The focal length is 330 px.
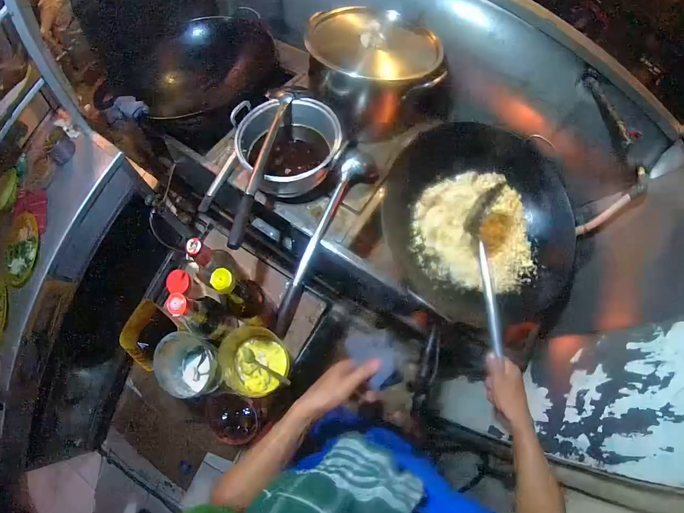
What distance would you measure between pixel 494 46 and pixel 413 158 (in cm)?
36.9

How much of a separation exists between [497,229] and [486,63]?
1.408ft

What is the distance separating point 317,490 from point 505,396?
0.36 meters

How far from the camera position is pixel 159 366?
523mm

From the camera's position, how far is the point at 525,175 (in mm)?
725

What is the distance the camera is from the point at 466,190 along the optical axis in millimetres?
747

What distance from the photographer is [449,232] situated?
2.462 ft

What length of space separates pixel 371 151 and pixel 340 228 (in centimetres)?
20.7

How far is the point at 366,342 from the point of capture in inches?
20.07

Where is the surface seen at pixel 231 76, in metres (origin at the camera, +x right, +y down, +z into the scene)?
(-0.330, -0.495, 0.799)

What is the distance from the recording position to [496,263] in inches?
27.93

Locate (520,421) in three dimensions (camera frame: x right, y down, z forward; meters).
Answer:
(0.267, 0.260, 0.415)

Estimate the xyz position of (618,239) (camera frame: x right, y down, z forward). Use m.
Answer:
(0.694, -0.051, 0.629)

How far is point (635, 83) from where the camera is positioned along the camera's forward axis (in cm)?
48.2

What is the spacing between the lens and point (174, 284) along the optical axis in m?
0.59

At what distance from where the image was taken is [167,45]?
0.76 m
